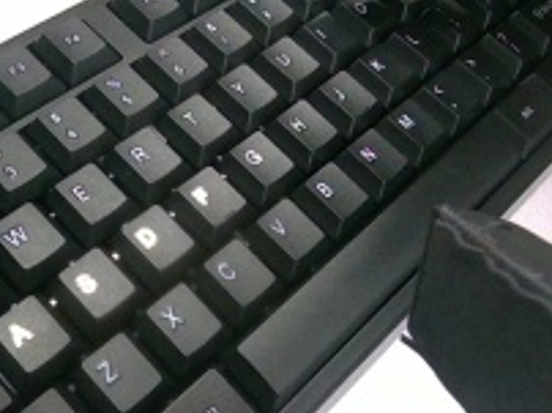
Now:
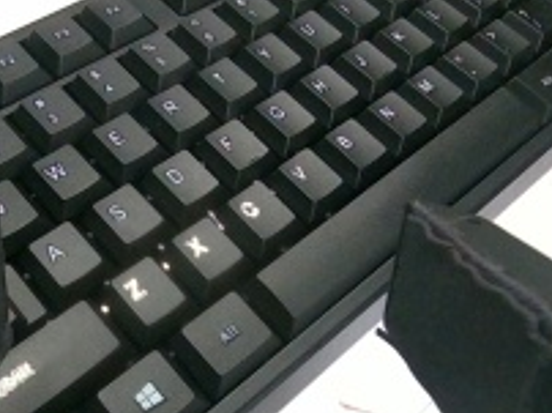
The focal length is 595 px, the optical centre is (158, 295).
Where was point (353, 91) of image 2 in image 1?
[332, 130]
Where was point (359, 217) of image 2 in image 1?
[341, 275]
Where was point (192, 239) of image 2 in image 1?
[167, 309]
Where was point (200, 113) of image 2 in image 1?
[172, 161]
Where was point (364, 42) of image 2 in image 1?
[342, 72]
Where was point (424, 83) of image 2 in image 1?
[405, 119]
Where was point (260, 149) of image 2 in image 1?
[237, 200]
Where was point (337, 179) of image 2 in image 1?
[318, 232]
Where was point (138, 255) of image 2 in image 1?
[109, 331]
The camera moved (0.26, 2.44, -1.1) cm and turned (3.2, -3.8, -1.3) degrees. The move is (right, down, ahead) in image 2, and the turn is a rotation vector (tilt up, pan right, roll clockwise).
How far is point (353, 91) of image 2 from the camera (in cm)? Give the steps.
Match in image 1: (332, 130)
Lens distortion: small
Without the rotation = (332, 130) rotated by (-3.2, 3.8, 1.3) degrees = (376, 167)
Disparity in y = 167 − 91 = 76 px
Pixels from centre = 167 − 295 = -128 px
Depth = (focal length × move down − pixels from centre × move ahead) ÷ disparity = (595 × 2.44 − (-128) × (-1.1)) ÷ 76 = (1451.8 − 140.8) ÷ 76 = 1311 ÷ 76 = 17.2 cm
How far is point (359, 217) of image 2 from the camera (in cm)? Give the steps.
Match in image 1: (341, 275)
Lens distortion: small
Without the rotation = (341, 275) rotated by (-3.2, 3.8, 1.3) degrees = (385, 313)
Disparity in y = 313 − 217 = 96 px
Pixels from centre = 313 − 295 = 18 px
Depth = (focal length × move down − pixels from centre × move ahead) ÷ disparity = (595 × 2.44 − 18 × (-1.1)) ÷ 96 = (1451.8 − (-19.8)) ÷ 96 = 1471.6 ÷ 96 = 15.3 cm
